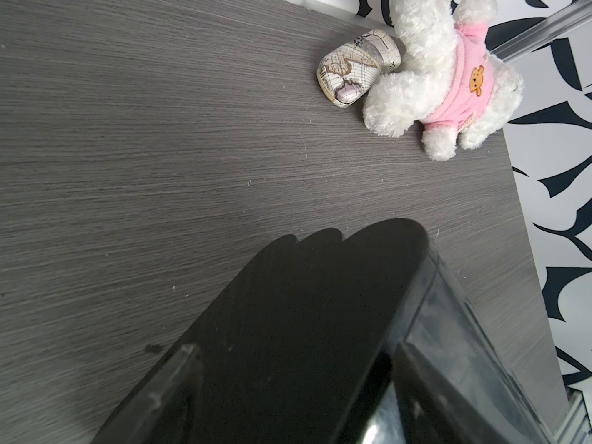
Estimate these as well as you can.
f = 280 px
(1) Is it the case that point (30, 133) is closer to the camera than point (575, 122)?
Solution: yes
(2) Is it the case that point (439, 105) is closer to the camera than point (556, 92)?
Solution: yes
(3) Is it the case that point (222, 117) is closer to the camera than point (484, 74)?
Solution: yes
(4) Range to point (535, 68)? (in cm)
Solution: 62.0 centimetres
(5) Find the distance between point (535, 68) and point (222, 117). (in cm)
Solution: 74.1 centimetres
